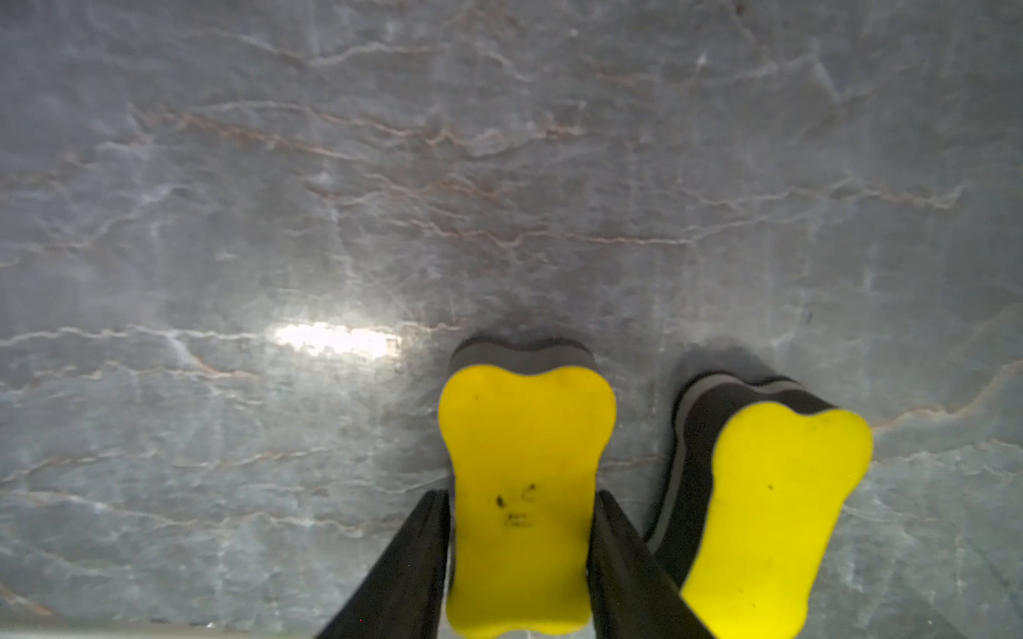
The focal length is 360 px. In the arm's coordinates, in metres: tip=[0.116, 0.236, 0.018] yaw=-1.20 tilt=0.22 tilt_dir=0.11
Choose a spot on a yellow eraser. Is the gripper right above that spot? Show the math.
Yellow eraser: at (526, 442)
Spot straight below the gripper: (515, 515)
Offset right in the picture ≈ 0.001 m
Offset up in the picture ≈ 0.027 m
Picture right, in the arm's axes = (cos(yaw), sin(yaw)) = (cos(-1.20), sin(-1.20)) = (0.362, -0.932)
Picture up, in the arm's axes = (-sin(yaw), cos(yaw)) = (0.932, 0.362)
Move = offset right · picture right + offset up · picture up = 0.001 · (0.362, -0.932) + 0.027 · (0.932, 0.362) = (0.026, 0.009) m
Target = tip + move = (0.116, 0.236) + (0.026, 0.009) = (0.142, 0.245) m
Distance to move = √(0.026² + 0.009²) = 0.028 m
Lined up (within 0.02 m)? 0.028 ≥ 0.02, so no
